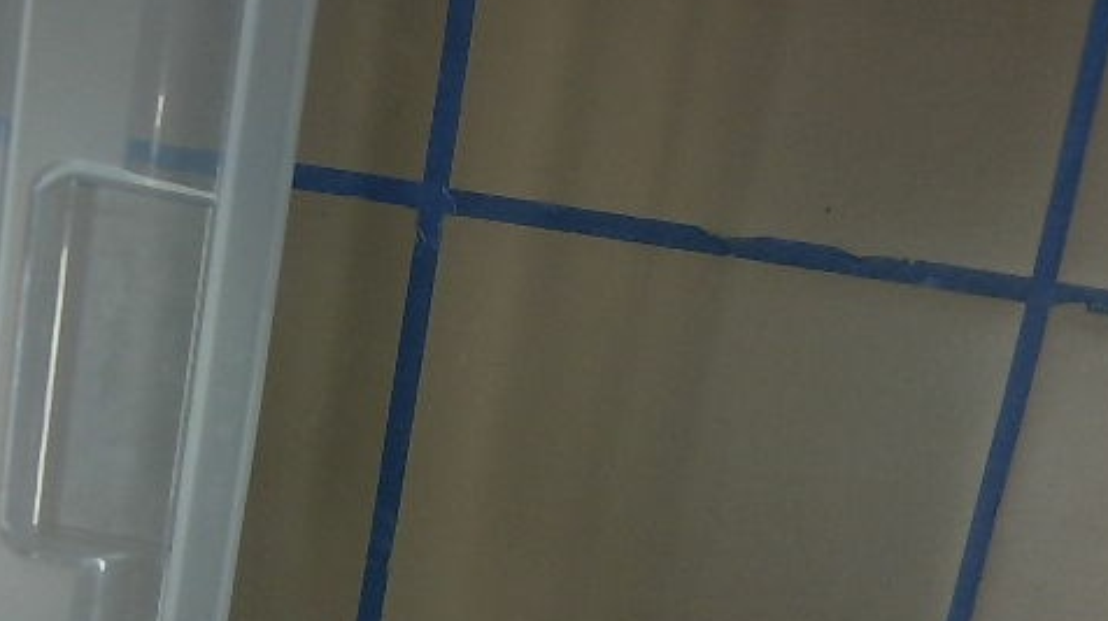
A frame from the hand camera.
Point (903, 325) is 0.0 cm above the work surface.
